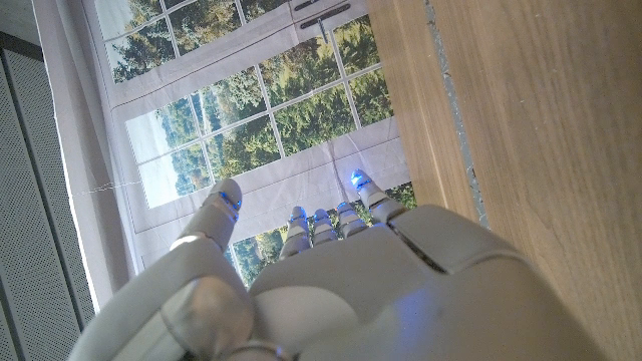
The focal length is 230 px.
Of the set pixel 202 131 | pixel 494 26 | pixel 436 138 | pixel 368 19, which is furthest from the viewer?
pixel 202 131

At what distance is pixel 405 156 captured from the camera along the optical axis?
52.2 cm

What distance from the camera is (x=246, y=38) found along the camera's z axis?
0.571 m

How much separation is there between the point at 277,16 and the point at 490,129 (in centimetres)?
54.7

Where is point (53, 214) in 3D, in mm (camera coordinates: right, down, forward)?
(-1199, 119, 1028)

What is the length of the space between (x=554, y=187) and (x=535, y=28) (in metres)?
0.102

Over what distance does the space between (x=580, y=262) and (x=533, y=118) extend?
0.100m

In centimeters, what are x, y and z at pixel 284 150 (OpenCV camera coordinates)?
(-7.9, -8.0, 56.1)

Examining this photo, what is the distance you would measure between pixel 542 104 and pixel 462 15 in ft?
0.370

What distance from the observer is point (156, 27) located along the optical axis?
608 mm

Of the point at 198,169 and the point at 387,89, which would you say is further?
the point at 198,169

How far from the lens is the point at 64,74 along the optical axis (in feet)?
2.000

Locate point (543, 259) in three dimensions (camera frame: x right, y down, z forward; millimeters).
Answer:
(194, 58, 192)

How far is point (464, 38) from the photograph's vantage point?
21.8cm

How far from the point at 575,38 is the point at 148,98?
78.2cm

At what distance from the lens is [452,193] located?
1.075 ft

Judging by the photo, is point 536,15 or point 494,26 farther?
point 494,26

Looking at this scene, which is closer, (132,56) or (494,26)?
(494,26)

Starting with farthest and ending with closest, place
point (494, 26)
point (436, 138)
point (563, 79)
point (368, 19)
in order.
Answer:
point (368, 19) → point (436, 138) → point (494, 26) → point (563, 79)

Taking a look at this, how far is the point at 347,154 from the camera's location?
543mm

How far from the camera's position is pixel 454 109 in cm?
26.7

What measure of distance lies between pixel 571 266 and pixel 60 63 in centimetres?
105.0

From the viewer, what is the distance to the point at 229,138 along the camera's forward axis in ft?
1.899
